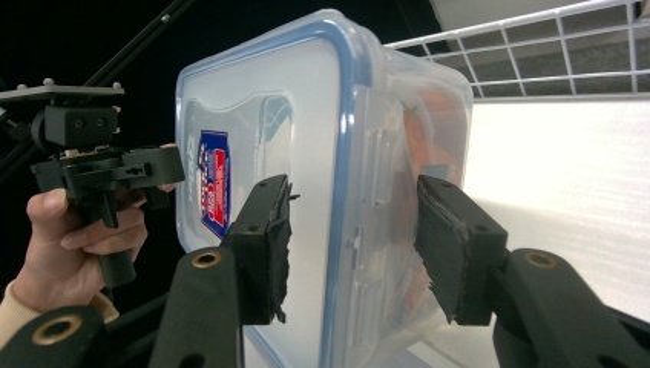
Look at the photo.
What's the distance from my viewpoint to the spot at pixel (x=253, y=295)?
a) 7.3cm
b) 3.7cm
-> a
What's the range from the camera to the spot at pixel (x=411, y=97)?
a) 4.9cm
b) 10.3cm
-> b
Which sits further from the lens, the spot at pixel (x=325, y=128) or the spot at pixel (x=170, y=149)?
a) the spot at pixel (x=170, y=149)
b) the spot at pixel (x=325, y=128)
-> a
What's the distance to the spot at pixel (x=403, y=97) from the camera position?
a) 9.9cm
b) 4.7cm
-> a
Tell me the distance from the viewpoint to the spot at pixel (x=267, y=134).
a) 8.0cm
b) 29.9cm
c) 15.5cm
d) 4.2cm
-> c
